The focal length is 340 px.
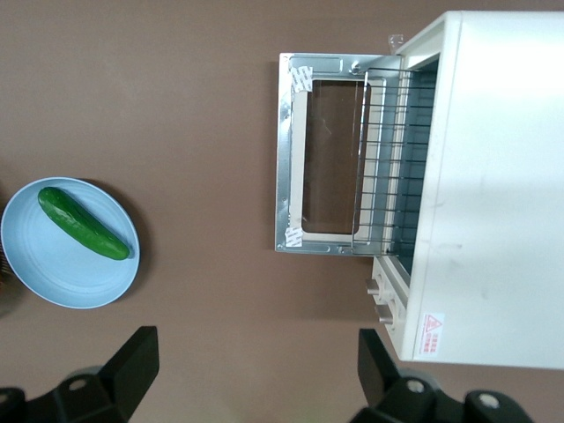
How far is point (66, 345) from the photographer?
0.621 metres

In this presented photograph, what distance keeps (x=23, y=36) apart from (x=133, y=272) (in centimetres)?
38.7

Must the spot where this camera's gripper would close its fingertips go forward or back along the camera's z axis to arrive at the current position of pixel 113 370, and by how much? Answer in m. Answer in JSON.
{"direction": "back", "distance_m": 0.051}

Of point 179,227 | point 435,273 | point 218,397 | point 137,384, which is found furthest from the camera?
point 218,397

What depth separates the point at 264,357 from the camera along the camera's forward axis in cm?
62.1

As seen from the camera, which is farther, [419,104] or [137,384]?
[419,104]

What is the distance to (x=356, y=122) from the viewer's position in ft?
1.704

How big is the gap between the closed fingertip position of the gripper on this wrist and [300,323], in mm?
472

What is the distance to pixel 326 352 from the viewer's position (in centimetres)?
61.6

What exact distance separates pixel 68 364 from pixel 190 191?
0.417 metres

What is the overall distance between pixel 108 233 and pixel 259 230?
24.3 centimetres

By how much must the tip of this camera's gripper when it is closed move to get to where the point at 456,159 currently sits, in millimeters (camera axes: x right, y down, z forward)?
(171, -103, 166)

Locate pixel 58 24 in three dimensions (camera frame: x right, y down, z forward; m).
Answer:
(-0.330, -0.273, 0.488)

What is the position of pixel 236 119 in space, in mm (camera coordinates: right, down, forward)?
(-75, -141, 518)

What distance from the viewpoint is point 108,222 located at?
0.552m

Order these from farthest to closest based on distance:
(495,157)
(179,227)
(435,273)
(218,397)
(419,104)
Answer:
1. (218,397)
2. (179,227)
3. (419,104)
4. (435,273)
5. (495,157)

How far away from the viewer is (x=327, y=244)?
0.524 m

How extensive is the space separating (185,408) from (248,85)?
0.604 m

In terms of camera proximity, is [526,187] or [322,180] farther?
[322,180]

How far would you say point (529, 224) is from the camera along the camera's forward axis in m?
0.335

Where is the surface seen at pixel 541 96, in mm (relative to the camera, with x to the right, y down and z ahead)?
(231, -105, 304)

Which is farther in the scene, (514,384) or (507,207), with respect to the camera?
(514,384)

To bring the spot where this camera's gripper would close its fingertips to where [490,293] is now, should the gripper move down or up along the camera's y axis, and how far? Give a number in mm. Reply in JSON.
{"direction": "down", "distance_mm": 33}

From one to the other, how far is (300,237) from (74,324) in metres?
0.446

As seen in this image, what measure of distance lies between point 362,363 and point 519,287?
309 millimetres

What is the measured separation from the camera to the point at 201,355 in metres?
0.622

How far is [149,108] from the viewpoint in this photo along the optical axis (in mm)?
515
